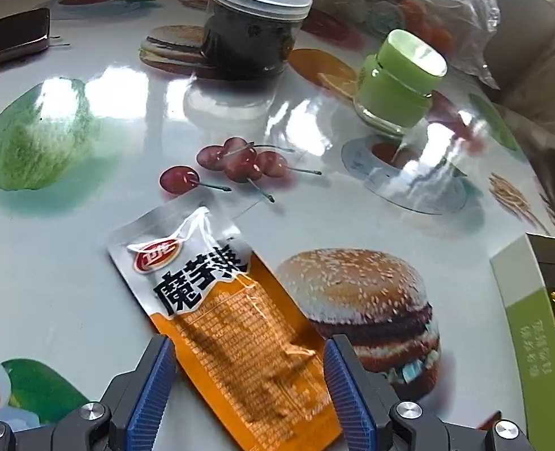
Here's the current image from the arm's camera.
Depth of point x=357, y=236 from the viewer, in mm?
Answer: 180 mm
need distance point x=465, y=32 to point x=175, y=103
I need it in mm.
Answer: 339 mm
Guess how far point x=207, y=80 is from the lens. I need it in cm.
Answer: 21.2 cm
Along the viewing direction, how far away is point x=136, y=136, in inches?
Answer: 6.7 in
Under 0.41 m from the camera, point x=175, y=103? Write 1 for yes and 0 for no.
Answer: 1
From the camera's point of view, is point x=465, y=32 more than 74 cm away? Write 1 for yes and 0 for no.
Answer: 0
